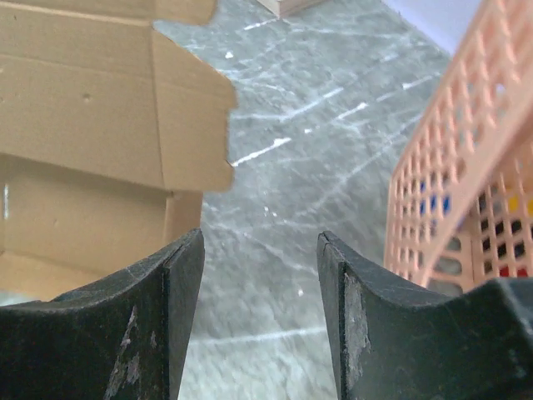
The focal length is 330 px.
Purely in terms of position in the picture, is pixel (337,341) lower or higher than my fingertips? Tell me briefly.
Pixel (337,341) is lower in the picture.
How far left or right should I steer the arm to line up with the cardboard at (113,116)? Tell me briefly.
For the cardboard at (113,116): 8.3 cm to the left.
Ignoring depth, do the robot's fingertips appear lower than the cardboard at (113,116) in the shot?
Yes.
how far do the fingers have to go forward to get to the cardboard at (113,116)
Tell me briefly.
Approx. 6.3 cm.
